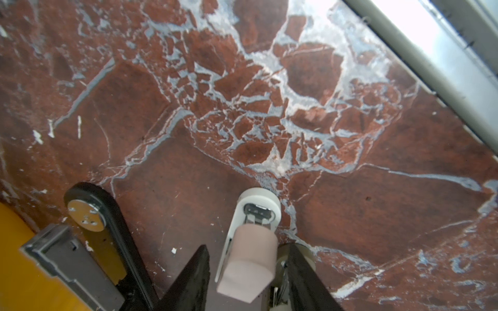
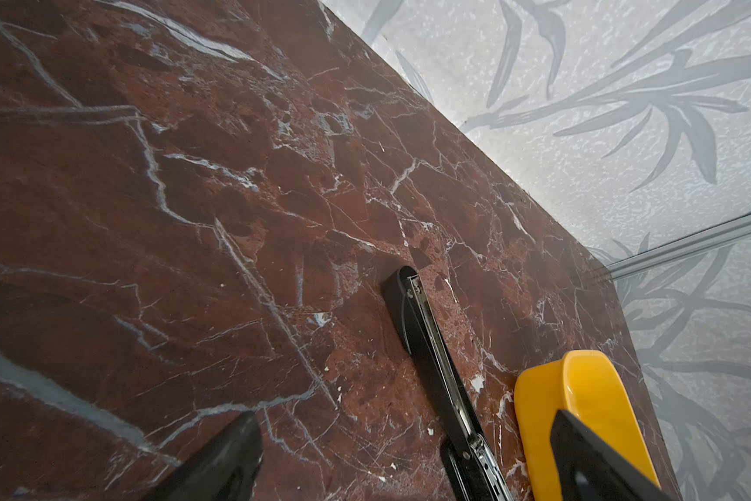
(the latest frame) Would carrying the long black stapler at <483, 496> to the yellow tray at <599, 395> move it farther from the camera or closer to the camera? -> farther
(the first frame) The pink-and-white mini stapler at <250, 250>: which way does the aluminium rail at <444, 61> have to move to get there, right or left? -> left
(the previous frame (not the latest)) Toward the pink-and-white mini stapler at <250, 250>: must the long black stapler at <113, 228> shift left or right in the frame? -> right
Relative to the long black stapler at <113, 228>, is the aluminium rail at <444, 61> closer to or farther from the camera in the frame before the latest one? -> closer
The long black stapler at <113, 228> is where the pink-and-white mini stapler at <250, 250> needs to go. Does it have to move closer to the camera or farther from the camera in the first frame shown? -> farther
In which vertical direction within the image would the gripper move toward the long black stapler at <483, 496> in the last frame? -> down
